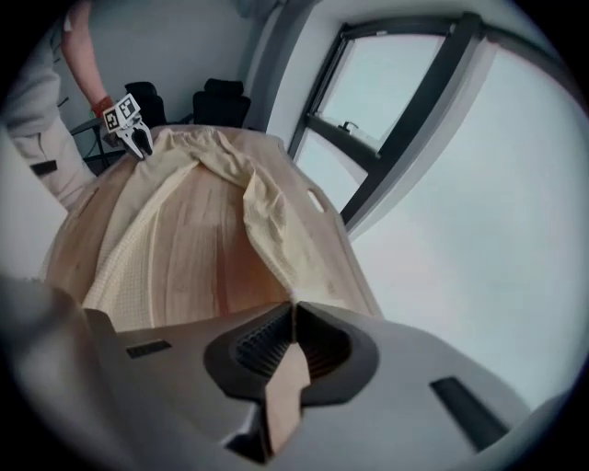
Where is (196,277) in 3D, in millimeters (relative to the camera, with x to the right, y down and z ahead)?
(-154, 70, 188)

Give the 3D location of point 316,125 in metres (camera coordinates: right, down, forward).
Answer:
(0.172, -0.827, 0.903)

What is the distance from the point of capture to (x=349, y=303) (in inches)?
9.97

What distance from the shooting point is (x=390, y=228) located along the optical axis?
570 mm

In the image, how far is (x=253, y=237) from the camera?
0.248 meters

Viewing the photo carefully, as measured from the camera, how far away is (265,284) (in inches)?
8.79

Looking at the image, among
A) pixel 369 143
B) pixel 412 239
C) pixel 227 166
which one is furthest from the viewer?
pixel 369 143

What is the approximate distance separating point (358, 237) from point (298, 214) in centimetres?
52.0

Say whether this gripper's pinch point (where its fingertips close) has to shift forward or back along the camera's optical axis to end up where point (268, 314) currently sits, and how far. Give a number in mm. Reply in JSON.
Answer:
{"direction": "back", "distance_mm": 22}

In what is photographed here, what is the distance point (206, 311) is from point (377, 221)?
738mm

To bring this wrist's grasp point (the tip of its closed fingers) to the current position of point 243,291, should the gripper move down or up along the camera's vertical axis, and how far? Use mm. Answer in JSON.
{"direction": "down", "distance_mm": 40}

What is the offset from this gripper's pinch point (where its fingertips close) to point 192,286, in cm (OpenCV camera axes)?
(-14.7, 2.9, 7.0)

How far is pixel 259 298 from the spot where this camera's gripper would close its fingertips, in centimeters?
12.2

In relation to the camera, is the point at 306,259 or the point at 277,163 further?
the point at 277,163

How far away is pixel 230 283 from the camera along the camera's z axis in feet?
0.668

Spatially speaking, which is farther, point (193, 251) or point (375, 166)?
point (375, 166)

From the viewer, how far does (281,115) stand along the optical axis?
936 mm

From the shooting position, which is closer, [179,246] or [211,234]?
[179,246]

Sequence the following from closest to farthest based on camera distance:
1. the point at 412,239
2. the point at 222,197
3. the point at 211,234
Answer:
the point at 211,234
the point at 222,197
the point at 412,239

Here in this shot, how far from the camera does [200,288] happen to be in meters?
0.180

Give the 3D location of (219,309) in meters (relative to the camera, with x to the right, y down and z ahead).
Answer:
(-0.109, 0.113, 0.174)

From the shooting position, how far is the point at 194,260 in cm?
20.2

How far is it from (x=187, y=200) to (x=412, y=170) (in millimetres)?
787

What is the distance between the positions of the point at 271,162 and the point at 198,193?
1.061ft

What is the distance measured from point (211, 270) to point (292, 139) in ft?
4.344

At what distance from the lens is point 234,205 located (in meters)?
0.308

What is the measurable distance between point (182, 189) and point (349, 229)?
73.8 cm
